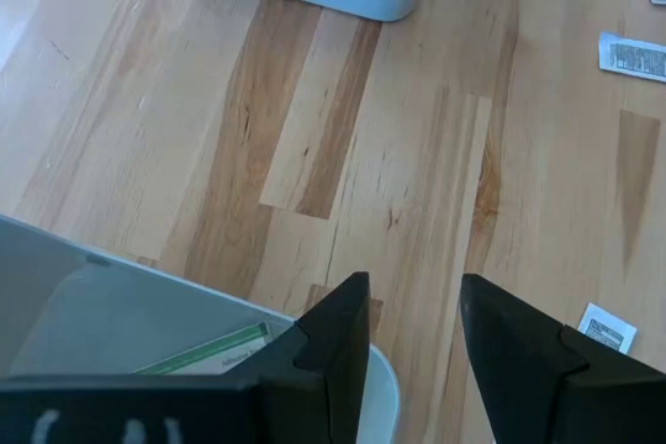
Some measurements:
Before approaching the green-white strip near (210, 352), the arm must first move 10.7 cm to the left and 8.4 cm down.
Only counting the approach direction, the green-white strip near (210, 352) is forward of the fingertip plane by 8.5 cm.
